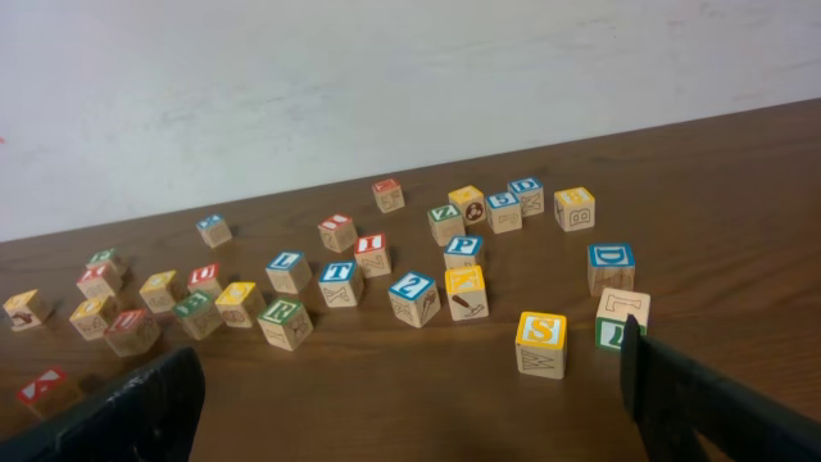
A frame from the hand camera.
Operator question: is the red-faced cube at pixel x=372, y=256 to the gripper's left in this view?
yes
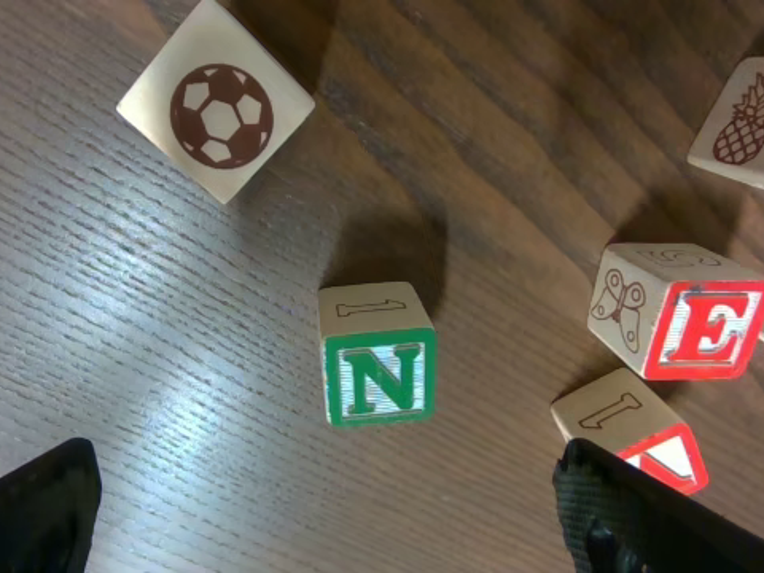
Operator question: is the block at pixel x=215, y=102 to the gripper's left in this view?
yes
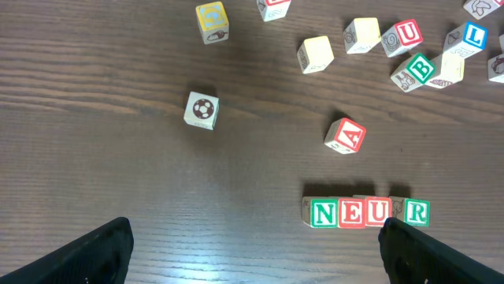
Operator question: is the block at pixel x=210, y=12 to the gripper's left in this view?
yes
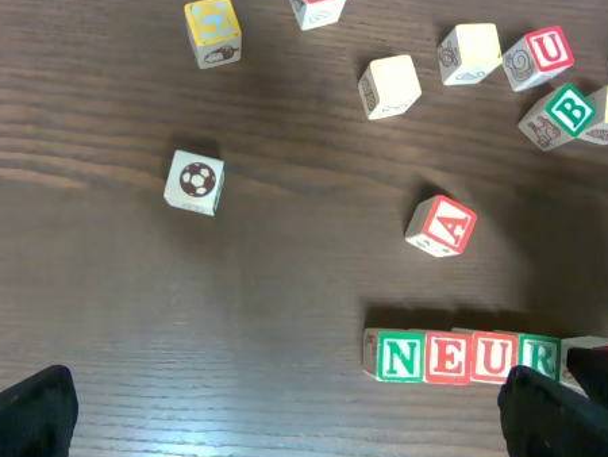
Operator question: is the block at pixel x=210, y=14 to the gripper's left in this view?
yes
